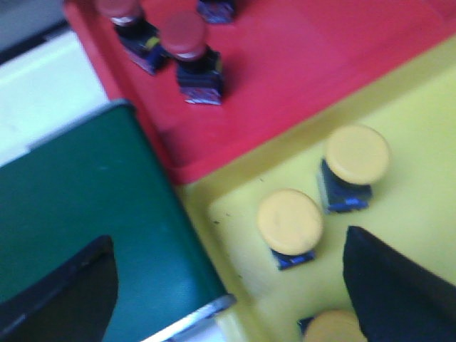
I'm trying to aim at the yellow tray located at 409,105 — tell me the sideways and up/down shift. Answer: Right by 0.15 metres; up by 0.01 metres.
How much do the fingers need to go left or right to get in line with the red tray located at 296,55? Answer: Right by 0.06 metres.
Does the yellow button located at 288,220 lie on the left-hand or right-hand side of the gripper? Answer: Right.
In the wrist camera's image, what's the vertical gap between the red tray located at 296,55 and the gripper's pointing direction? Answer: Up by 0.05 metres.
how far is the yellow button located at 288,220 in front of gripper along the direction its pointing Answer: 0.08 metres.
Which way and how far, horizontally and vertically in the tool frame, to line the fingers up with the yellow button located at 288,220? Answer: Right by 0.03 metres; down by 0.03 metres.
